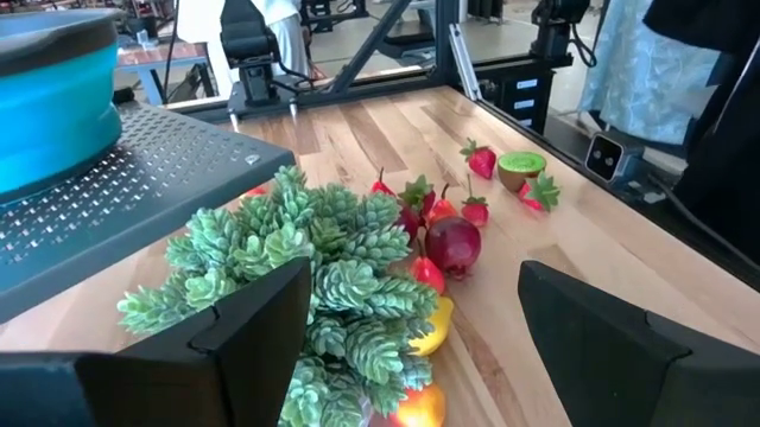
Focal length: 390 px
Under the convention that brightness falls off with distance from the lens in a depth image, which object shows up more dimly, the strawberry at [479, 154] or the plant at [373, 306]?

The strawberry.

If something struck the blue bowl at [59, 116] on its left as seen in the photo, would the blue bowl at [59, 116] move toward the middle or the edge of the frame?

The middle.

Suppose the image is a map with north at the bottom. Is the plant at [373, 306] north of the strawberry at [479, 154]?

Yes.

